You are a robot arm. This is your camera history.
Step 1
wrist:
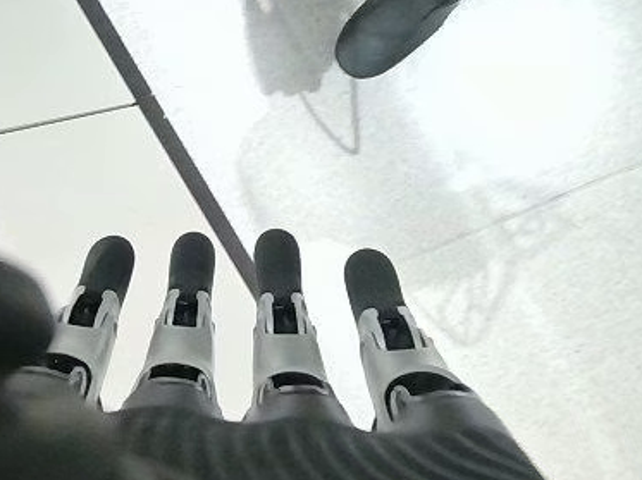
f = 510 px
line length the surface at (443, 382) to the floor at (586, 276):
54 cm
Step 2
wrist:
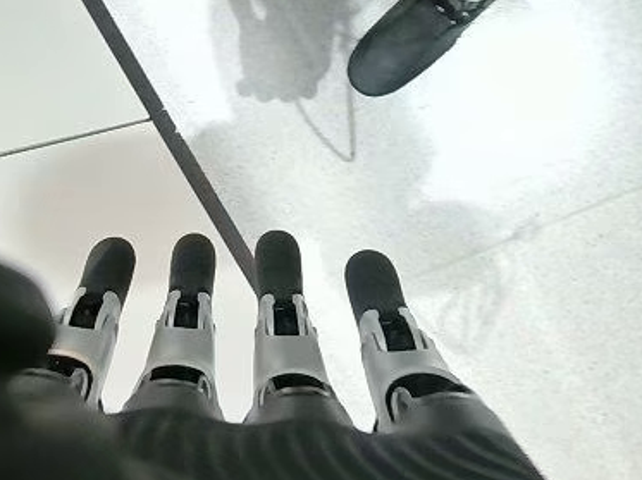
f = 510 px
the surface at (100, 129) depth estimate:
41 cm
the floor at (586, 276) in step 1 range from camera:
58 cm
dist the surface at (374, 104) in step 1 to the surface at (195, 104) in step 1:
19 cm
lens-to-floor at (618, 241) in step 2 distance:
57 cm
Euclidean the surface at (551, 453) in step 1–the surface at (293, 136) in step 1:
46 cm
